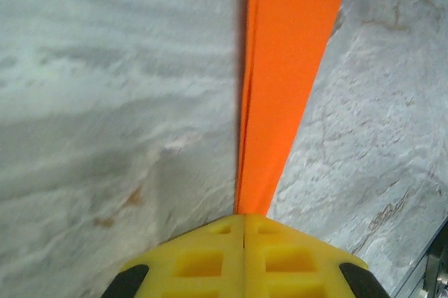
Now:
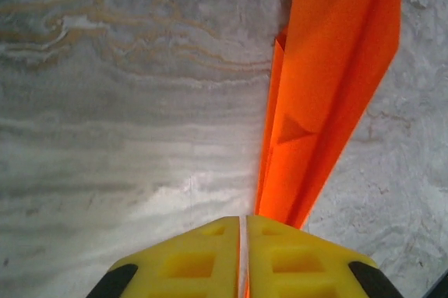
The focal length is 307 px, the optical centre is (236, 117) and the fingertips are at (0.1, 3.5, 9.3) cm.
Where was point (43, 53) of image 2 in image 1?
out of view
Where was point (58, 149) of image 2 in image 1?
out of view
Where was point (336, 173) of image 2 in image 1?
[357, 71]
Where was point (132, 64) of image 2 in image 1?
out of view
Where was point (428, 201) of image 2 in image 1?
out of view
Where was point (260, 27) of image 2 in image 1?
out of view
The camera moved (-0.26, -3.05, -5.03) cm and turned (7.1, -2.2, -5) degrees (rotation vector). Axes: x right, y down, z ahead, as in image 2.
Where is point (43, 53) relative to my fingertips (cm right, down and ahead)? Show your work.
Match in image 1: out of view, so can't triangulate
Depth by eye ≈ 7.8 cm
Right of the camera = (x − centre x) × depth / focal length = (43 − 236) × 7.8 / 307 = -4.9 cm
Down from the camera = (y − centre y) × depth / focal length = (53 − 117) × 7.8 / 307 = -1.6 cm
From the fingertips = (right, down, depth) − fingertips = (-4.9, -1.6, 7.8) − (0.1, 3.5, 9.3) = (-5.0, -5.1, -1.5) cm
Is that point where the fingertips would close? no
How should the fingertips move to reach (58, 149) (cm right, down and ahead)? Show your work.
Match in image 1: out of view, so can't triangulate
Depth by eye ≈ 8.4 cm
Right of the camera = (x − centre x) × depth / focal length = (58 − 236) × 8.4 / 307 = -4.9 cm
Down from the camera = (y − centre y) × depth / focal length = (149 − 117) × 8.4 / 307 = 0.9 cm
From the fingertips = (right, down, depth) − fingertips = (-4.9, 0.9, 8.4) − (0.1, 3.5, 9.3) = (-5.0, -2.6, -0.9) cm
Is that point where the fingertips would close? no
